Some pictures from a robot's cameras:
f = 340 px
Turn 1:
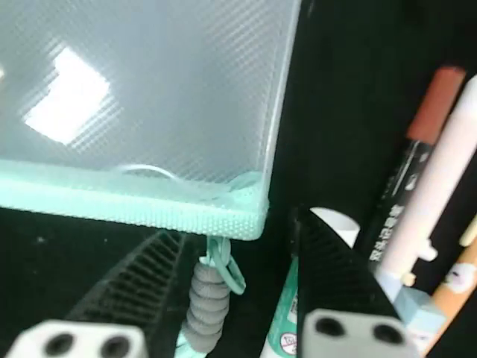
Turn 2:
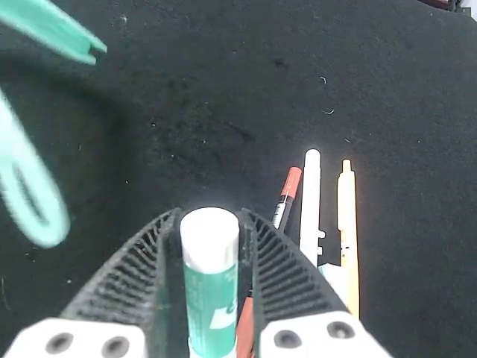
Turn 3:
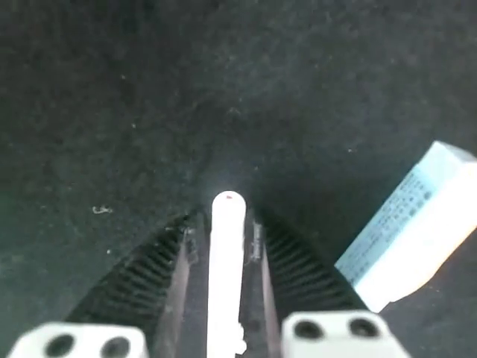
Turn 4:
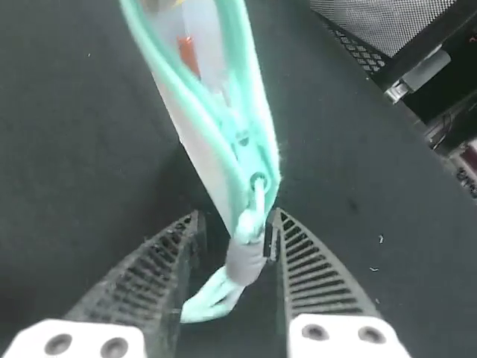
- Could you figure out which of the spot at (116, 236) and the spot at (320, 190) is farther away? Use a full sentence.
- Ranking the spot at (116, 236) and the spot at (320, 190) by depth, the farther comes out as the spot at (320, 190).
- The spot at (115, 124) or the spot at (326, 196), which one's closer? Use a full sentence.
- In this photo, of the spot at (326, 196) and the spot at (115, 124), the one closer to the camera is the spot at (115, 124).
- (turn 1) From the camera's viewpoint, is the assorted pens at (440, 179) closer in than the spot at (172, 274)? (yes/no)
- No.
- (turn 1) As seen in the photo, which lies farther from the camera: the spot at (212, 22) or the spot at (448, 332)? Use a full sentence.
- Comparing the spot at (212, 22) with the spot at (448, 332), the object at greater depth is the spot at (448, 332).
